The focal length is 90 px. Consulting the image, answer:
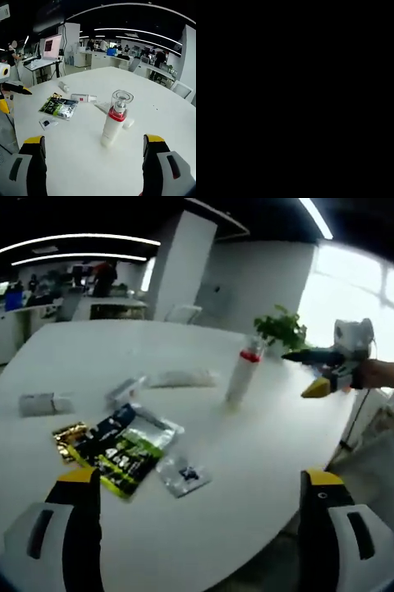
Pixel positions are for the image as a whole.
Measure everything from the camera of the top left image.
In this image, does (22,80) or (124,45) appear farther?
(124,45)

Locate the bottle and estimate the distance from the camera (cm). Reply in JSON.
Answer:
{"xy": [114, 120], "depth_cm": 17.5}

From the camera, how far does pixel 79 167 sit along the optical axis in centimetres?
16.9

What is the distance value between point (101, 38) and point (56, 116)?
6.62m

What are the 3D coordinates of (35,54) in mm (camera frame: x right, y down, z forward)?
(-982, -701, 980)

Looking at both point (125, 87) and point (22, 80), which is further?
point (22, 80)

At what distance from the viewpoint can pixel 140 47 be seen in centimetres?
445.4

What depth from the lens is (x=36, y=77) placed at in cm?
153.5

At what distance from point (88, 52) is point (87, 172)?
11.850 ft

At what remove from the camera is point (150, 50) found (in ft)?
12.12

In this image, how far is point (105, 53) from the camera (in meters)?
2.96

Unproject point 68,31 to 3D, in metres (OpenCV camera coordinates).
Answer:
(-1.536, -3.548, 3.351)

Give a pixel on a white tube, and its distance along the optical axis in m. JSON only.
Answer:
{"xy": [104, 106], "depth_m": 0.371}

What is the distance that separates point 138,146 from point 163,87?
82.4 centimetres

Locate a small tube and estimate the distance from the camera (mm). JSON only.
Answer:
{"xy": [63, 86], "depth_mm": 477}

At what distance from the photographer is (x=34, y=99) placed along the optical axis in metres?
0.38

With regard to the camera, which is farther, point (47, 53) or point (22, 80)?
point (22, 80)

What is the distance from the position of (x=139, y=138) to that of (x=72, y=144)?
22.7 cm

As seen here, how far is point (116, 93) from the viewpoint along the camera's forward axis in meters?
0.17

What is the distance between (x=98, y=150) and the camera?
221 millimetres
